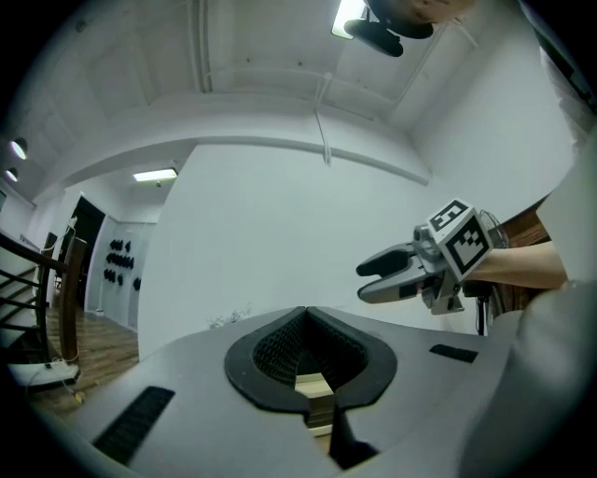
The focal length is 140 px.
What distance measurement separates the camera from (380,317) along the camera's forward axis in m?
0.637

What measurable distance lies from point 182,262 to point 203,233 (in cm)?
17.6

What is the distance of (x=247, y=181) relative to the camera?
0.772 metres

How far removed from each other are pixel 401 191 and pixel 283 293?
1.211 meters

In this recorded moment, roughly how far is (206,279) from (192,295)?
99 millimetres

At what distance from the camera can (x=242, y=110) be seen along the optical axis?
3.356 ft

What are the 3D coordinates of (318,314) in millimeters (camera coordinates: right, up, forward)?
(12, -57, 96)

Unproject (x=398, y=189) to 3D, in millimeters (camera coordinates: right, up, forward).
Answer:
(823, 401, 1026)

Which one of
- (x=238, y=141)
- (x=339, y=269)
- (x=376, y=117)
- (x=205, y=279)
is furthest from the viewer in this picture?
(x=376, y=117)

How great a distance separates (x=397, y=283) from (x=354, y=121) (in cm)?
179.8

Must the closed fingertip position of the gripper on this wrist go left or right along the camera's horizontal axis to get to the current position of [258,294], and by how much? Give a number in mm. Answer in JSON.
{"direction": "left", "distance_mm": 197}

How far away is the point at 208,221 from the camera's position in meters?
0.644

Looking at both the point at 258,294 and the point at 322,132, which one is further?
the point at 322,132

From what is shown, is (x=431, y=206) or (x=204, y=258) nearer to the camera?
(x=204, y=258)

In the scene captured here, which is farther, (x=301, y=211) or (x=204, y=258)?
(x=301, y=211)

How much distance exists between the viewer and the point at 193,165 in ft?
2.454

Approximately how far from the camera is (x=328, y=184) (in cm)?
87.8

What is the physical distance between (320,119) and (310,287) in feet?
4.882

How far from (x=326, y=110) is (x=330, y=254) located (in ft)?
5.273

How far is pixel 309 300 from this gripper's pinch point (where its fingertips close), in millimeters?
555

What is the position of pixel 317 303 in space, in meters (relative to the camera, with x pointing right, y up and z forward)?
(0.073, -0.310, 0.613)

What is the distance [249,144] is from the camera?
2.924 feet

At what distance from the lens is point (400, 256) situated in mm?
217

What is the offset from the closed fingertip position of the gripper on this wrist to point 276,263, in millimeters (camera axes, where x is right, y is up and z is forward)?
(-126, -71, 532)

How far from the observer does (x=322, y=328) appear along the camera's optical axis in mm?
86

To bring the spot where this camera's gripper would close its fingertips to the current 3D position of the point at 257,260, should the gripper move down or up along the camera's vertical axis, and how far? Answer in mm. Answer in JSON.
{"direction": "down", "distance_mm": 57}

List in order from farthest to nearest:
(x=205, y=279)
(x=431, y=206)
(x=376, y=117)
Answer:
1. (x=376, y=117)
2. (x=431, y=206)
3. (x=205, y=279)
